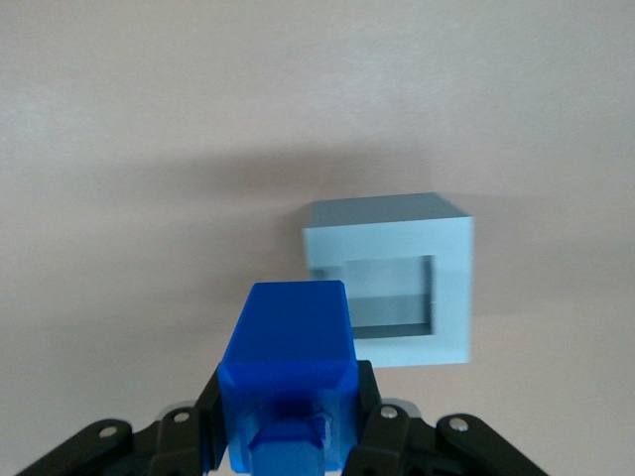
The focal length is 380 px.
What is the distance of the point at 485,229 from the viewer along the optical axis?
285mm

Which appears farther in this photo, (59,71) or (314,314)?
(59,71)

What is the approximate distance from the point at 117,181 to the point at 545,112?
0.31 meters

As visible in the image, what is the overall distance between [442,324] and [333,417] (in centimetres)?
11.9

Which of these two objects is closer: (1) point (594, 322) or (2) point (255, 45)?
(2) point (255, 45)

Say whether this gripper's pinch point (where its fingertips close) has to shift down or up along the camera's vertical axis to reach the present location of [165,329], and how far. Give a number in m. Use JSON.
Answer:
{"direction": "down", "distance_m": 0.023}

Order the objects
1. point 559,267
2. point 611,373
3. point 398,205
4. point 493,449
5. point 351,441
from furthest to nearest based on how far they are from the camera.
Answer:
1. point 611,373
2. point 559,267
3. point 398,205
4. point 351,441
5. point 493,449

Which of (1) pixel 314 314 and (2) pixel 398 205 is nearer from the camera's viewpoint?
(1) pixel 314 314

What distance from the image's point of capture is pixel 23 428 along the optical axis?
0.35 m

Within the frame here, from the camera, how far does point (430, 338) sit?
0.735 feet

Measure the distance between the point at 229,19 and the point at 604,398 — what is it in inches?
16.45

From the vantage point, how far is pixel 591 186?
27.3cm

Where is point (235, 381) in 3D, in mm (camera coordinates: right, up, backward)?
(-28, -46, -122)

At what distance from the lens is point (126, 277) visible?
0.30 meters

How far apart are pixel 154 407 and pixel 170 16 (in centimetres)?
31.4

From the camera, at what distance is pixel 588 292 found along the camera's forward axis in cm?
29.6

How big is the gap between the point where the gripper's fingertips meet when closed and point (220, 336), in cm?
18.0

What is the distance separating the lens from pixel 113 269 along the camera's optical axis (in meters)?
0.30

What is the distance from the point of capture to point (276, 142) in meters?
0.27

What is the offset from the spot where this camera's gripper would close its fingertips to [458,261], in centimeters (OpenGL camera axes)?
(8.5, 4.1, -5.6)

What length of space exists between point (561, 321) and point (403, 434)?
0.27 metres

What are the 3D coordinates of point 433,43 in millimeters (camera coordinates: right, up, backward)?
(73, 129, -251)

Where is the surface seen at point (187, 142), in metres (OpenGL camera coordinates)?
(-0.097, 0.069, -0.274)

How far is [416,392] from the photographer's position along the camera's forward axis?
0.33 metres

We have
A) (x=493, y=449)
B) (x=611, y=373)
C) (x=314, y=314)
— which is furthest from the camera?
(x=611, y=373)

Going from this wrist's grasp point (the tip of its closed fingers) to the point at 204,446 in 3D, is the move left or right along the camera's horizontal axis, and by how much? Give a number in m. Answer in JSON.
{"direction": "left", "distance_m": 0.024}

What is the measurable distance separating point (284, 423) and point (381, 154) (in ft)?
0.66
